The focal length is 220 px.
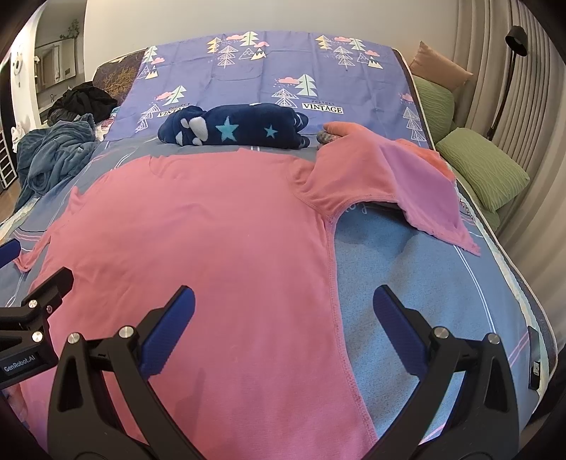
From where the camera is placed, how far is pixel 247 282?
17.7 cm

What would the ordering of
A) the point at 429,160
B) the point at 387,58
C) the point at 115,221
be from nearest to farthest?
the point at 115,221 → the point at 429,160 → the point at 387,58

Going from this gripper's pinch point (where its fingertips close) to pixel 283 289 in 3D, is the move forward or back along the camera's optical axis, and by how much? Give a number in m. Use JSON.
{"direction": "forward", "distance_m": 0.045}

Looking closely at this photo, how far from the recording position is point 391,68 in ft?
2.706

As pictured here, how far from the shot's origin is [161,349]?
0.217 feet

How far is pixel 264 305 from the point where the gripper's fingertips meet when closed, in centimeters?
4.6

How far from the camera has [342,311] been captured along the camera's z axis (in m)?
0.166

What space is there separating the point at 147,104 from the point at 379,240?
107.8 centimetres

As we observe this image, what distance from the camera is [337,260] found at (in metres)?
0.207

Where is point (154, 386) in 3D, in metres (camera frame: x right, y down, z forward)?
(-0.091, 0.115, 0.099)

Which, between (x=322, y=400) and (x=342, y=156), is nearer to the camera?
(x=322, y=400)

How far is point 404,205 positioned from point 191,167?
1.015ft

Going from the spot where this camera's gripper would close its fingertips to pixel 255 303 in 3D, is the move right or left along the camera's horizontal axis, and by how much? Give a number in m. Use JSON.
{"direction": "left", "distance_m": 0.024}

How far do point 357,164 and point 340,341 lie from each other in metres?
0.196

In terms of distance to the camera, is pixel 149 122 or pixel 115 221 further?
pixel 149 122

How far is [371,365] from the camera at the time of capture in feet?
0.426

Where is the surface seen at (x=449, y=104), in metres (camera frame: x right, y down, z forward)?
(0.997, -0.712, 0.862)

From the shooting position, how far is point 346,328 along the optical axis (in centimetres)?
15.5

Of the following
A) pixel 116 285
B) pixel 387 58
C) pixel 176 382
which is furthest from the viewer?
pixel 387 58

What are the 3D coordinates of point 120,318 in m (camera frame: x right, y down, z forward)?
(-0.139, 0.081, 0.133)

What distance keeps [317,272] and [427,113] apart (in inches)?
46.50

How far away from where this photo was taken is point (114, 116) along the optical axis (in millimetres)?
728

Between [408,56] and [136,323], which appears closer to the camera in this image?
[136,323]

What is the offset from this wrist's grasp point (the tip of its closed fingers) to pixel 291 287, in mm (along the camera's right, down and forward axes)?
(5, 17, 47)

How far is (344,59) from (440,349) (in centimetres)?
118.7

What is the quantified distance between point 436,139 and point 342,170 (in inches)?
43.89

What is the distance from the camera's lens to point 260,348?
135mm
